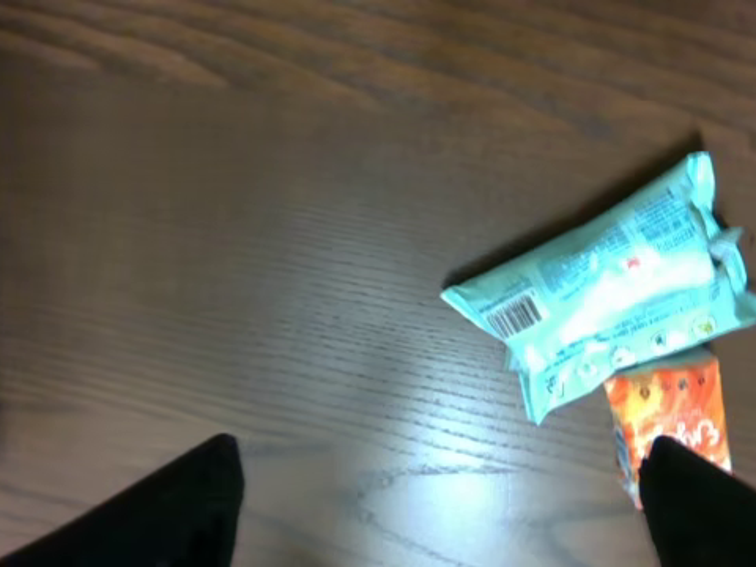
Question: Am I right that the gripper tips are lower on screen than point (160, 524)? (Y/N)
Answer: N

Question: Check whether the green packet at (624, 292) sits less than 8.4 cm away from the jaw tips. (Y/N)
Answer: N

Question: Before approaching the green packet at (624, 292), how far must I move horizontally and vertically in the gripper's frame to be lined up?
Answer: 8.4 cm to the right / 3.2 cm down

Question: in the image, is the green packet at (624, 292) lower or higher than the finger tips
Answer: higher

